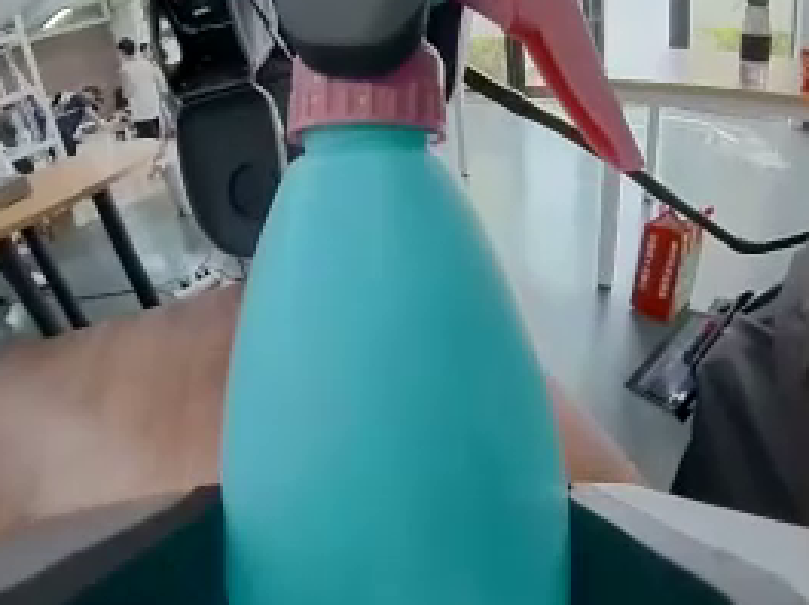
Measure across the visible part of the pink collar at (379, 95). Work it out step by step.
True span: about 3.3 cm
Opposite edges: (290, 97), (440, 94)
Span in the image = sqrt((440 - 290)^2 + (97 - 94)^2) = 150 px
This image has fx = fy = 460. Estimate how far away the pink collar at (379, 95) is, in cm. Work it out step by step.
Distance = focal length * true span / span in the image = 460 * 3.3 / 150 = 10.1 cm
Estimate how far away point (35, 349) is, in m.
0.474
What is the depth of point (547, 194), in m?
2.398
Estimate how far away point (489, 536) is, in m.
0.079
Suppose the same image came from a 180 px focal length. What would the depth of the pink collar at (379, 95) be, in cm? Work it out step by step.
Distance = focal length * true span / span in the image = 180 * 3.3 / 150 = 4.0 cm
